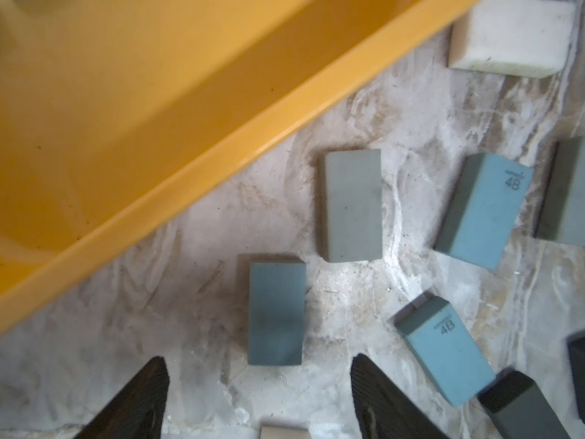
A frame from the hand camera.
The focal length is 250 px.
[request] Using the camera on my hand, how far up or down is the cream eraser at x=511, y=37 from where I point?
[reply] Up: 4.2 in
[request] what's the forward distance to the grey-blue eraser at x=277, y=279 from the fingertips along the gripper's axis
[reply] 0.9 in
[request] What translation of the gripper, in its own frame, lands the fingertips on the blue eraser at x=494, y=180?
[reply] Right: 4.0 in, up: 2.3 in and forward: 1.6 in
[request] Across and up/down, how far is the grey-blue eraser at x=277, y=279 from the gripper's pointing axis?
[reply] Right: 0.3 in and up: 0.9 in
